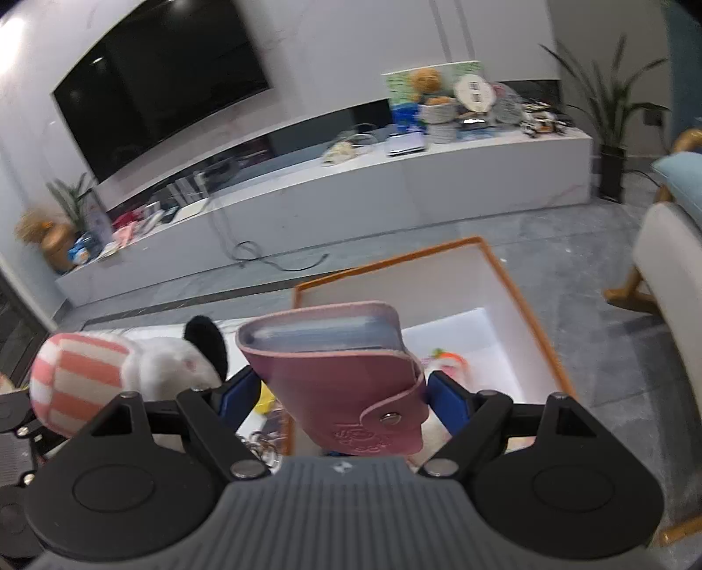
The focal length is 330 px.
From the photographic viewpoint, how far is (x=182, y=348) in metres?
0.14

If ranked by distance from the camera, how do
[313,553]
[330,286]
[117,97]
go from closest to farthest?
[313,553] < [330,286] < [117,97]

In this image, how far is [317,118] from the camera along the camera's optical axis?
132.2 cm

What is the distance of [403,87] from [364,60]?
0.635ft

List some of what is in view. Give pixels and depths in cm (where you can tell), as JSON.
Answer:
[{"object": "pink card holder", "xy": [343, 372], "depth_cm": 11.2}, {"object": "orange box", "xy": [518, 300], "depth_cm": 26.3}, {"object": "white TV bench", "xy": [351, 192], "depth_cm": 123.9}, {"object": "small plush", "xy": [448, 362]}]

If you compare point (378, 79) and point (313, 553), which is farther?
point (378, 79)

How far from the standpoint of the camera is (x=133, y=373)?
0.12 metres

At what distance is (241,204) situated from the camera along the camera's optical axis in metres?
1.32

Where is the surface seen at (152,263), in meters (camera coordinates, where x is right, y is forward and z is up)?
(-1.092, 1.610, 0.176)

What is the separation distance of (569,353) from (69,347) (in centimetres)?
93.9

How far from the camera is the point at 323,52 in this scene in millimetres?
1061

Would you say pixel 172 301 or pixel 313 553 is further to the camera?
pixel 172 301

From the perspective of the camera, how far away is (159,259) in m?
1.58

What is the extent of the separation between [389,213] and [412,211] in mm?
92

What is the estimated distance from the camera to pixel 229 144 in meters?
1.39

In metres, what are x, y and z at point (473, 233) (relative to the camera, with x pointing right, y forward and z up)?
(0.484, 1.178, 0.236)

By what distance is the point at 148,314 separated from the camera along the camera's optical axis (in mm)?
1512

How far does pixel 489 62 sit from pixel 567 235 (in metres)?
0.76
